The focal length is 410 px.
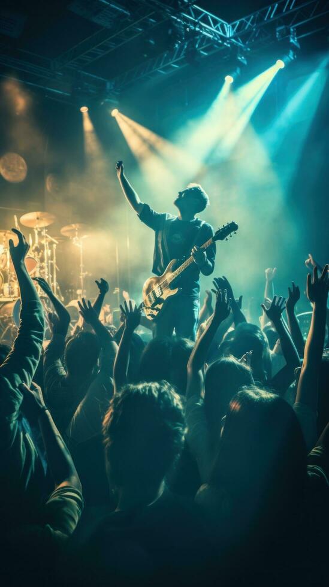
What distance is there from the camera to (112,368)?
2.76m

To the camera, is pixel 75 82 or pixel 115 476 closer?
pixel 115 476

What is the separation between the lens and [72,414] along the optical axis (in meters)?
2.32

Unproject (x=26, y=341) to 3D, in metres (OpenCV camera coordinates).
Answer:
(-0.56, 0.20, 1.69)

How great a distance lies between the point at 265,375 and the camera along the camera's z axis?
8.95 feet

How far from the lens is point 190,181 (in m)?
10.8

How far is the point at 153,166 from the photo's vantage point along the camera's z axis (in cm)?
1117

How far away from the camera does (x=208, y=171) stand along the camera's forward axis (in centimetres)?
1043

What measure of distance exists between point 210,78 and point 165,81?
1.63 metres

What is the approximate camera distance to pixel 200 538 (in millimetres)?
1060

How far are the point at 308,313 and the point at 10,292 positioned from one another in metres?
7.55

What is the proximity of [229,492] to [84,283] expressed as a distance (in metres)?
11.6

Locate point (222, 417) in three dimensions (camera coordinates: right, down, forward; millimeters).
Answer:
(256, 547, 1817)

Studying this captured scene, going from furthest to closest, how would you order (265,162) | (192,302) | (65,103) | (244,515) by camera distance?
1. (65,103)
2. (265,162)
3. (192,302)
4. (244,515)

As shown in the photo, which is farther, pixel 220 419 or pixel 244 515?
pixel 220 419

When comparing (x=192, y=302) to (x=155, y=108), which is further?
(x=155, y=108)

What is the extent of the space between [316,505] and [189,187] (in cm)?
377

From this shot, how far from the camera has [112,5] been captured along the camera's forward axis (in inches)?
280

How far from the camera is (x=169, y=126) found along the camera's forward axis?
34.6 feet

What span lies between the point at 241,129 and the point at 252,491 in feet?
31.0

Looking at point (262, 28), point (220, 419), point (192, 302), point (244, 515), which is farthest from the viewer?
point (262, 28)

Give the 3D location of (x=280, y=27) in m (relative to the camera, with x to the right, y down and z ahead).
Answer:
(1.99, -4.57, 7.09)

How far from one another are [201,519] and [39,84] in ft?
36.3
